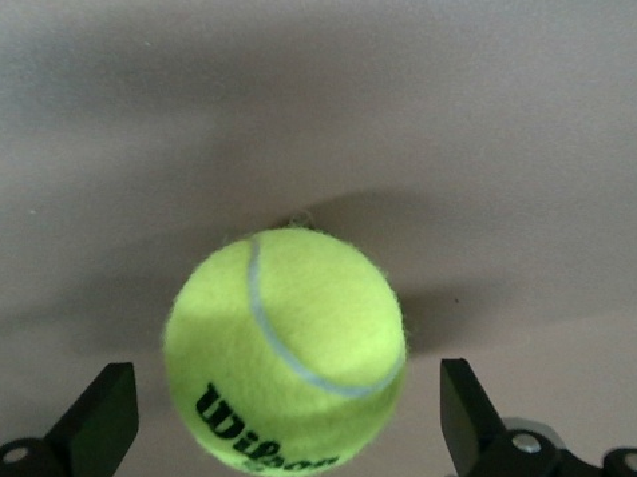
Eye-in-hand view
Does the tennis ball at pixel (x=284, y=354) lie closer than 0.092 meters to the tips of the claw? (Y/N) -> Y.
